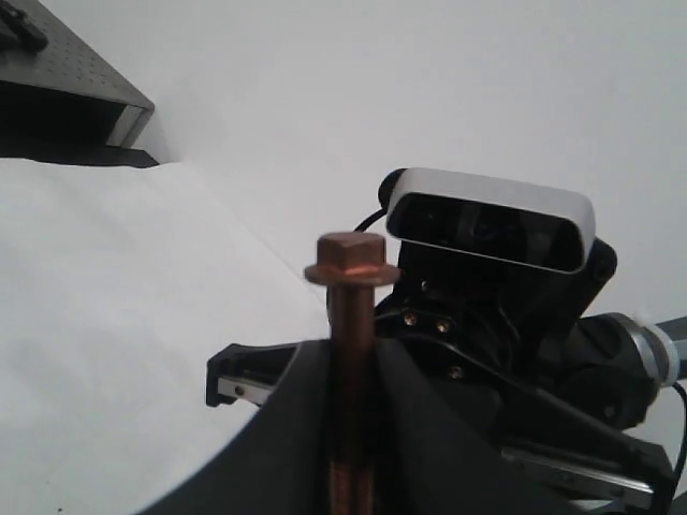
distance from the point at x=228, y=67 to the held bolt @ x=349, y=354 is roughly 29.5 inches
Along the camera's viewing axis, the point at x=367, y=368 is 4.0 inches out.
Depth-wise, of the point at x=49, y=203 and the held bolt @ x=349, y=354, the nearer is the held bolt @ x=349, y=354.
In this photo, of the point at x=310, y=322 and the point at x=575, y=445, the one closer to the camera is the point at x=575, y=445.
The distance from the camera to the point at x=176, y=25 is 31.2 inches.
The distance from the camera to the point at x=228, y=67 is 30.7 inches.
